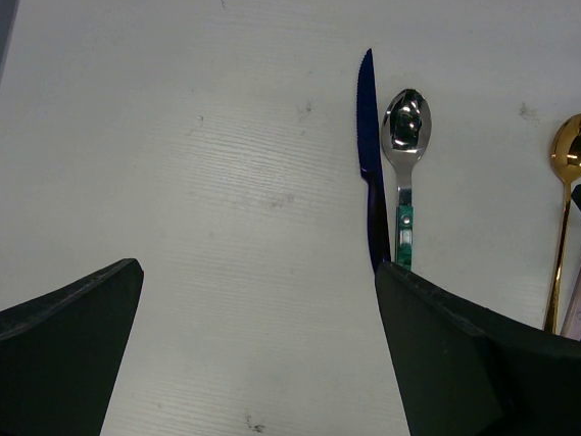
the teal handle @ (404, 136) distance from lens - 332 mm
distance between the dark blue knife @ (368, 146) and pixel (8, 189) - 321 mm
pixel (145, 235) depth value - 339 mm
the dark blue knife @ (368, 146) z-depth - 348 mm
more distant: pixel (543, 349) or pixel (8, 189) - pixel (8, 189)
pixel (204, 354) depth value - 327 mm
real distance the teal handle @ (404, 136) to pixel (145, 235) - 234 mm
